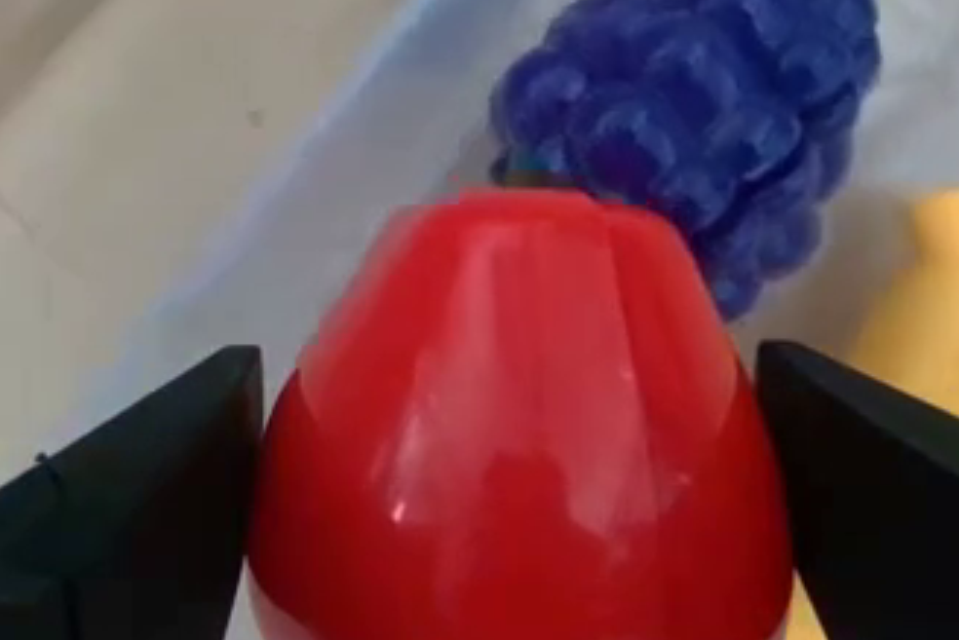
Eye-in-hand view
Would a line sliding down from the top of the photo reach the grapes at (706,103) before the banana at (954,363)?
Yes
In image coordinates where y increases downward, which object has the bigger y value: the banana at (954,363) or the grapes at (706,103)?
The banana
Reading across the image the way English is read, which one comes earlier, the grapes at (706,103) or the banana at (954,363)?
The grapes
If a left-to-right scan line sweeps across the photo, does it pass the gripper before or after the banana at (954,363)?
Before
